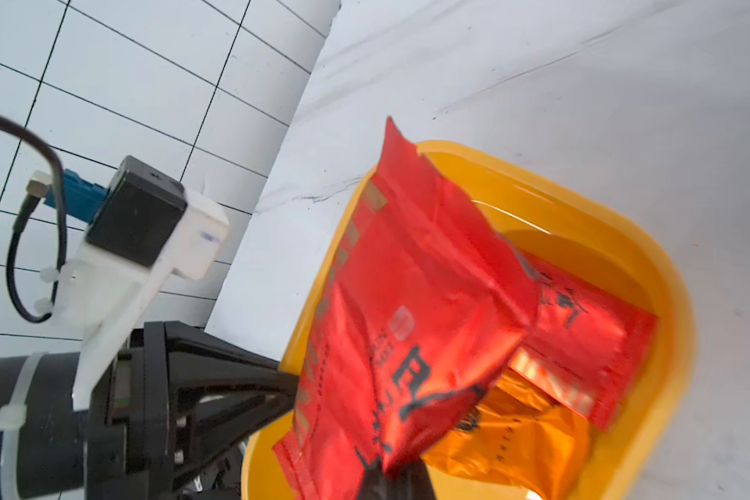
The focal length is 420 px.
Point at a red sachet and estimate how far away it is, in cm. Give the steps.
Pixel: (581, 356)
Edge pixels: (542, 390), (594, 286)
Size in pixels = sqrt((594 - 542)**2 + (390 - 286)**2) = 116 px
Real size ~ 5.7 cm
Depth = focal length * real size / size in pixels = 420 * 5.7 / 116 = 20.6 cm
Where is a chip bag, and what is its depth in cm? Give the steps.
Pixel: (521, 440)
Edge pixels: (492, 482), (541, 392)
Size in pixels = sqrt((541 - 492)**2 + (482 - 392)**2) = 102 px
Real size ~ 5.5 cm
Depth = focal length * real size / size in pixels = 420 * 5.5 / 102 = 22.6 cm
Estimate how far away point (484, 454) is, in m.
0.237
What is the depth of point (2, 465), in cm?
17.0
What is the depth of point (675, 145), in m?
0.260
